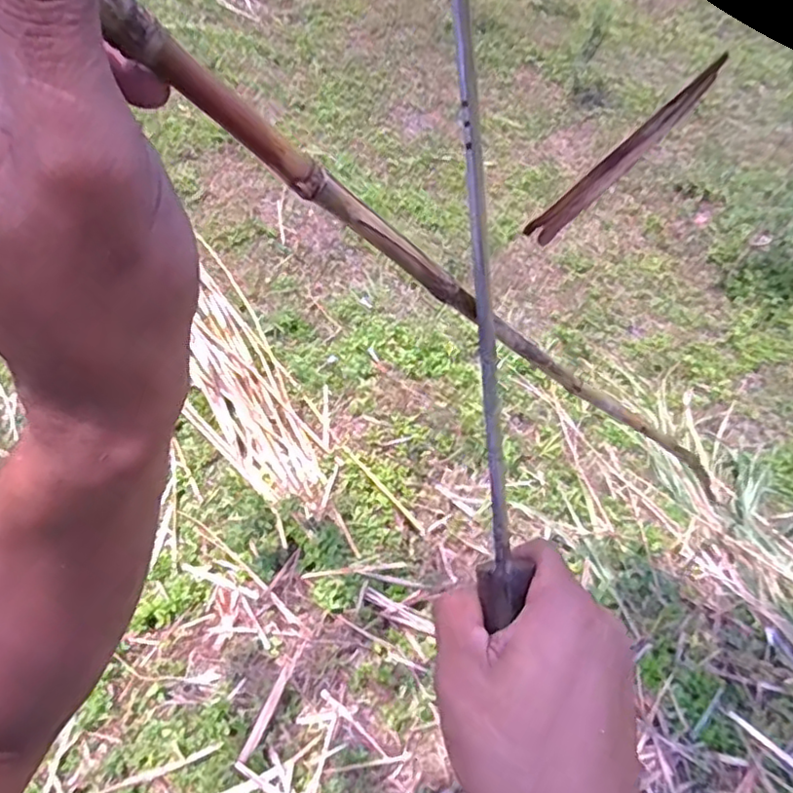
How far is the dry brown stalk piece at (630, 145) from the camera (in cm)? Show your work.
Edge pixels: (526, 236), (728, 56)
Actual size ≈ 10.1 cm
Apparent size = √((728 - 526)² + (236 - 56)²) = 271 px
Focal length ≈ 620 px
Depth = focal length · actual size / apparent size = 620 · 10.1 / 271 = 23.1 cm
